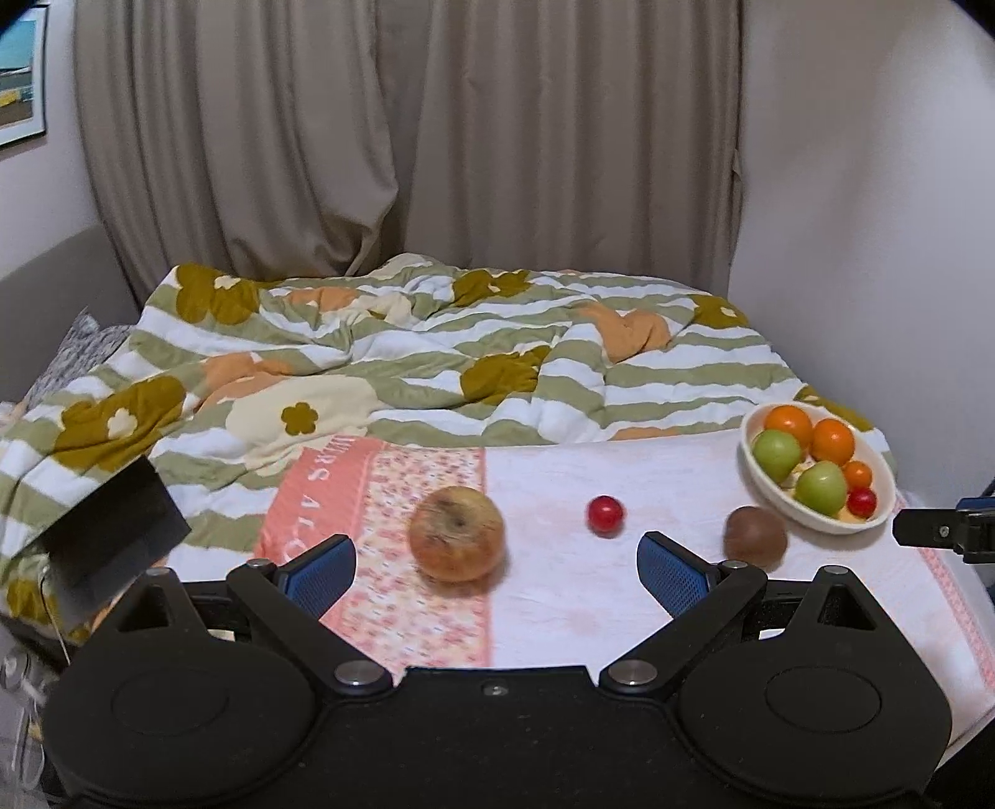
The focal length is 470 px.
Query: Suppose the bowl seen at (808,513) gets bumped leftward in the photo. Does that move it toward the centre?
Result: Yes.
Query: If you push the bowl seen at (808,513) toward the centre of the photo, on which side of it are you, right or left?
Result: Right.
